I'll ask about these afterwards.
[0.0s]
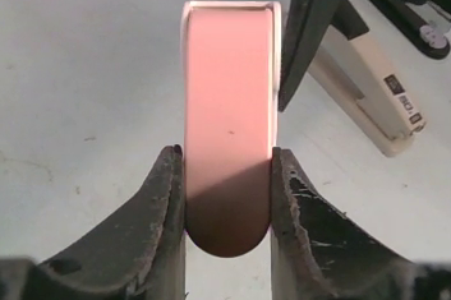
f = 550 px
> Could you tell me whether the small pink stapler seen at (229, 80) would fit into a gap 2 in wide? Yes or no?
yes
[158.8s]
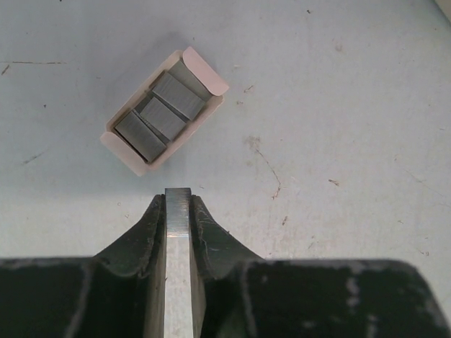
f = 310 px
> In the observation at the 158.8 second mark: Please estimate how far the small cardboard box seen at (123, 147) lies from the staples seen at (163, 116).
1.1 in
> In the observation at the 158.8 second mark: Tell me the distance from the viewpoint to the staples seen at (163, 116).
6.5 in
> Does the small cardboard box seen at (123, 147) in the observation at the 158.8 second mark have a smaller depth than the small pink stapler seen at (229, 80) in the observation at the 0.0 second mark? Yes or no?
no
